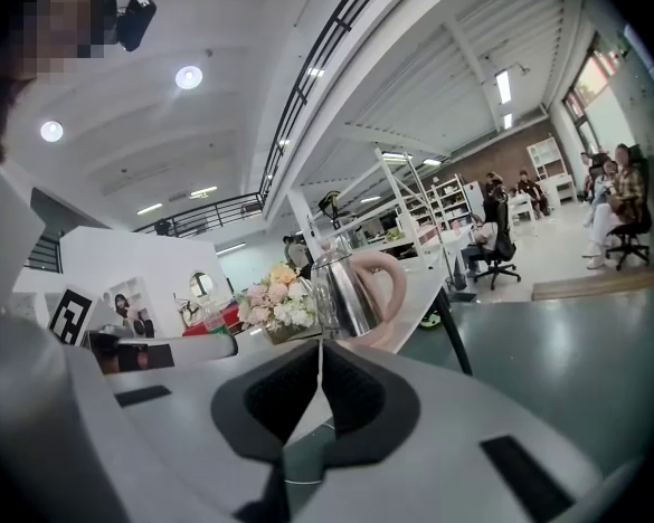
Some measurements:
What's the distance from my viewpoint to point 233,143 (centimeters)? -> 448 centimeters
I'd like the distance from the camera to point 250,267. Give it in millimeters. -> 5520 millimeters
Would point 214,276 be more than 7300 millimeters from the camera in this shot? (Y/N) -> N
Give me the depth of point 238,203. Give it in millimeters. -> 4824 millimeters
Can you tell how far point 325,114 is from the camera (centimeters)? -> 168 centimeters
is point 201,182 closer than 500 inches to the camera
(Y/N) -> Y
